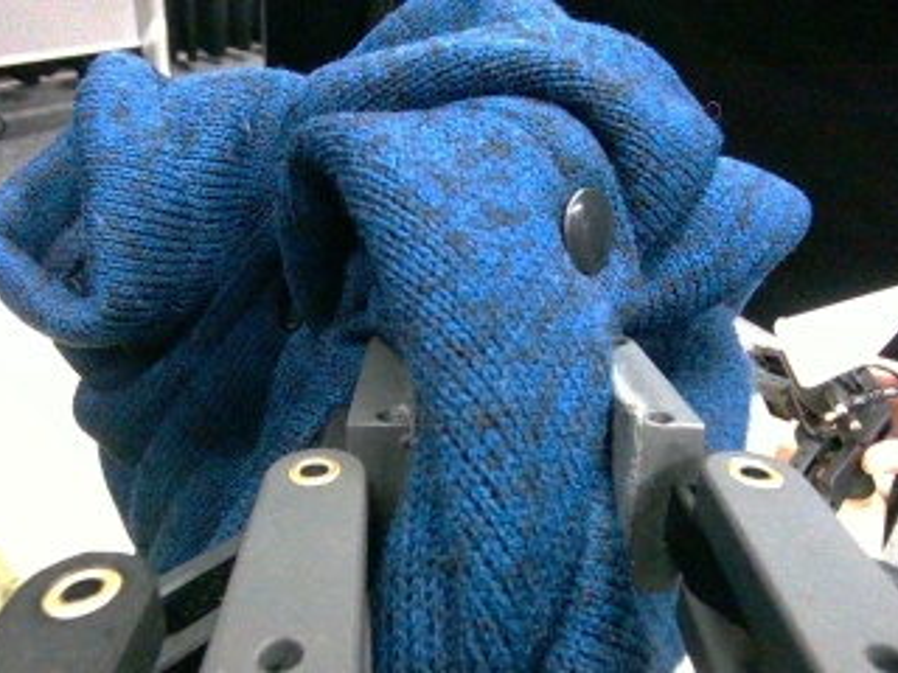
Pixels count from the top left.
Input: A card covers exactly one half of the image, left or right. Which half must it be if the dark button at (x=587, y=228) is showing?
Output: left
Input: Cropping away the half of the image with the dark button at (x=587, y=228), which half would be kept, right or left?
Output: left
